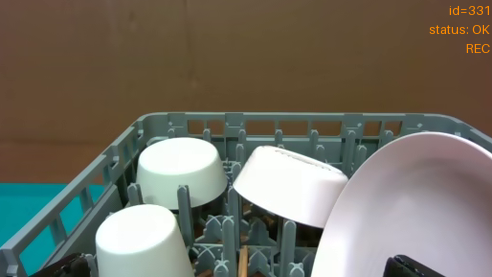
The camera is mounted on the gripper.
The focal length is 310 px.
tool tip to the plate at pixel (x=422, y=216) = 145 millimeters
